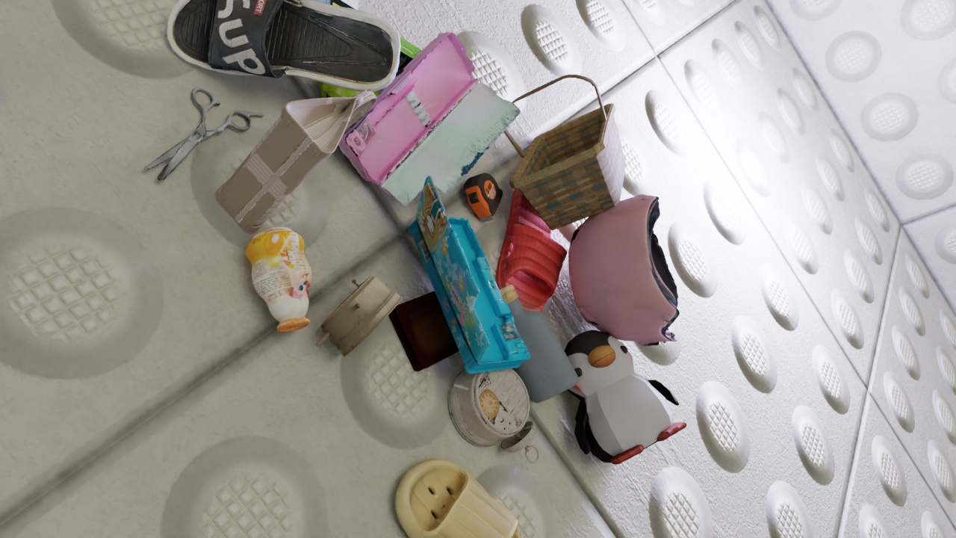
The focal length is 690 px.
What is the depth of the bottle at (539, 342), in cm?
95.0
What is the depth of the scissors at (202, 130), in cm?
77.1
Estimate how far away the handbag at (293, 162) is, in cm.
77.4
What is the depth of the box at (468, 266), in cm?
86.6
